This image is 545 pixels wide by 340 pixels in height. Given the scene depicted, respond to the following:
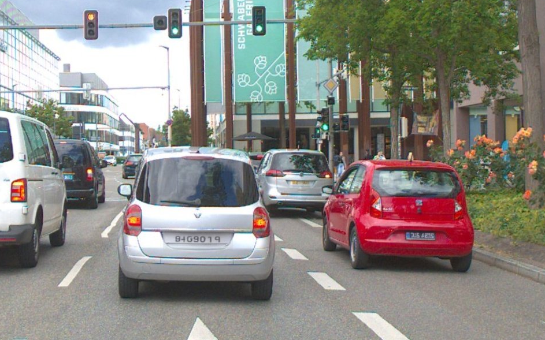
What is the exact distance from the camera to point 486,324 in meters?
8.83

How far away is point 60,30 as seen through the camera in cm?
3365

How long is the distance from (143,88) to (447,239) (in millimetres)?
53185

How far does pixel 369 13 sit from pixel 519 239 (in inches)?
380

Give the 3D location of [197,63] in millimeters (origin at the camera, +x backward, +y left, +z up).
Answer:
(-63848, 5157, 7016)

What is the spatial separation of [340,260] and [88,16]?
2194 centimetres

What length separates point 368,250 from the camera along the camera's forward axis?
41.0 ft

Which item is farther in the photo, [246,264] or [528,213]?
[528,213]

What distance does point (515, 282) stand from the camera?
12056 millimetres

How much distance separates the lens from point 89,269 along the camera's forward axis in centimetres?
1196

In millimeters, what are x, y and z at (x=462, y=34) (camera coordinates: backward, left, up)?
(-24760, -4945, 3369)

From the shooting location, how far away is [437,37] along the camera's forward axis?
23.4m

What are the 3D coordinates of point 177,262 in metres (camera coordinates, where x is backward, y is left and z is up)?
(-9.18, 0.93, -0.87)

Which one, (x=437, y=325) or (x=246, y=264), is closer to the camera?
(x=437, y=325)

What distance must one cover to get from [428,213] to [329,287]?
233 cm

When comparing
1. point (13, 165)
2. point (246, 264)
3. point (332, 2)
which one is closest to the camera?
point (246, 264)

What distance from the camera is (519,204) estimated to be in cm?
1826

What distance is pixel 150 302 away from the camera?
945cm

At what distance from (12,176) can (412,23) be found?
12.2m

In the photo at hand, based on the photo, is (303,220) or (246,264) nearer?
(246,264)

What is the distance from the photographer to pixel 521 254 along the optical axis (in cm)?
1388

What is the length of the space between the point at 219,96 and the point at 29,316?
55991 millimetres

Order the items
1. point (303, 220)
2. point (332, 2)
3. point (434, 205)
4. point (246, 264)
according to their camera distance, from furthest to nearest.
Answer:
1. point (332, 2)
2. point (303, 220)
3. point (434, 205)
4. point (246, 264)
